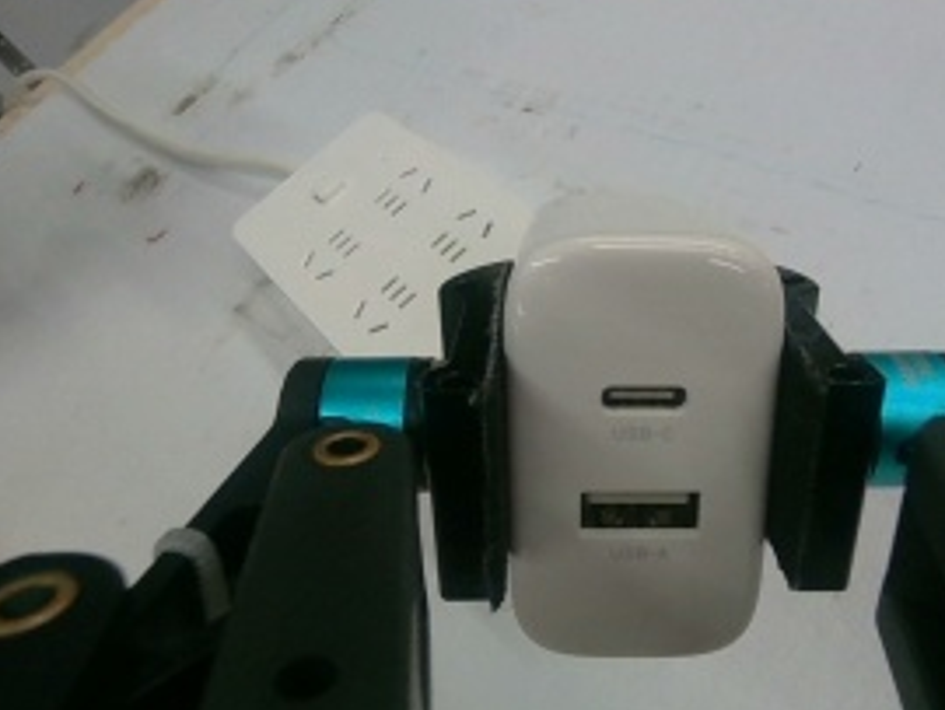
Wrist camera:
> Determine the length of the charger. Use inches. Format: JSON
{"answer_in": 2.4}
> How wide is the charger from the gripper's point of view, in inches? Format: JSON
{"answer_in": 1.3}
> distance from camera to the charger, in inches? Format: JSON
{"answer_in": 3.8}
